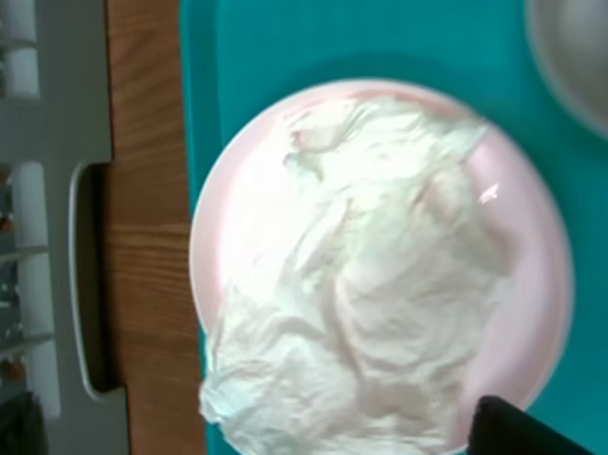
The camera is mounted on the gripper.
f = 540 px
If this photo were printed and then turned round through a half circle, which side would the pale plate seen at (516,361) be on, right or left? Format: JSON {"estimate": "left"}
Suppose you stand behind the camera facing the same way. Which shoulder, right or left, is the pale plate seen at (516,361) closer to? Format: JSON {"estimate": "right"}
